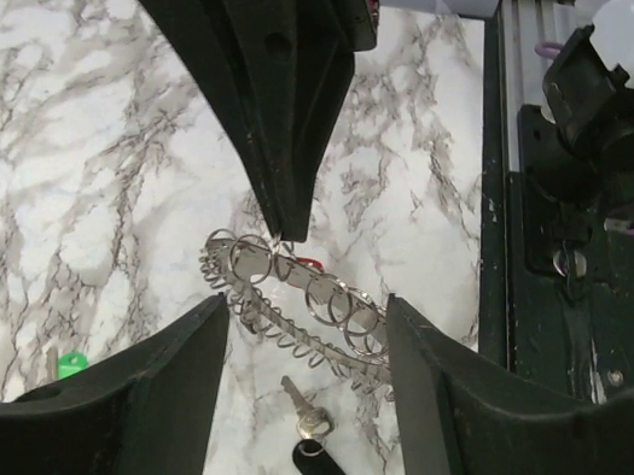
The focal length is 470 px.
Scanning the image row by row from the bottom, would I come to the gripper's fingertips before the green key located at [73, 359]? No.
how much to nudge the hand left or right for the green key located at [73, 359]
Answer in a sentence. Laterally, the green key located at [73, 359] lies away from the gripper tips by 7.2 inches to the left.
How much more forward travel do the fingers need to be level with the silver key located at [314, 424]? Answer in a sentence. The fingertips would draw level with the silver key located at [314, 424] after a forward move of 1.5 inches.
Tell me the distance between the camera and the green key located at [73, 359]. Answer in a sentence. Measured from the camera, the green key located at [73, 359] is 13.8 inches away.
